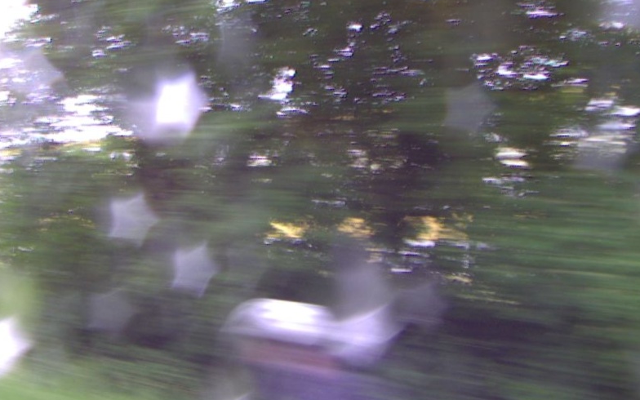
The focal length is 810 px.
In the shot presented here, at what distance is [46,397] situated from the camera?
772 centimetres

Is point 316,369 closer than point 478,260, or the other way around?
point 316,369

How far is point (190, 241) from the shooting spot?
8.59 m

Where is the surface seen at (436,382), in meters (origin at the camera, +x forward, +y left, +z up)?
(9.84, -1.42, -2.16)

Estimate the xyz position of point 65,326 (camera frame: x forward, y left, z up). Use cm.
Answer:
(1125, 367, -173)

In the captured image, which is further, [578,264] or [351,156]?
[351,156]

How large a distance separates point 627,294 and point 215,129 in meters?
4.15

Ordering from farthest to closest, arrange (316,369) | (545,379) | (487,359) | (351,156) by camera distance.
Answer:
1. (351,156)
2. (487,359)
3. (545,379)
4. (316,369)

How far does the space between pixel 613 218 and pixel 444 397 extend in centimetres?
248

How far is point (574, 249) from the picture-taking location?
26.4 feet

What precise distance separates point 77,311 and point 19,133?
2563 mm

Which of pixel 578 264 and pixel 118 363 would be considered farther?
pixel 118 363

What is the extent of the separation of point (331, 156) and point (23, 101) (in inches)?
168

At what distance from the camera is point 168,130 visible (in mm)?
10090

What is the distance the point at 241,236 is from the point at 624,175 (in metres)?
3.95

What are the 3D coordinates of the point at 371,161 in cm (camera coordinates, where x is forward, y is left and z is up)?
(1149, -68, 49)

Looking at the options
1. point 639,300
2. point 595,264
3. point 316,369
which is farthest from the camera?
point 595,264

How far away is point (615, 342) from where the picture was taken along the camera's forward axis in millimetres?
7902

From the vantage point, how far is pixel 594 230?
7954 mm

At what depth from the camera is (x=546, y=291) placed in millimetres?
8186

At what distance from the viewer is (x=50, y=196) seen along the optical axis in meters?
9.81

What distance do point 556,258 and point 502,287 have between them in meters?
0.72

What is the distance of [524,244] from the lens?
8.08 m
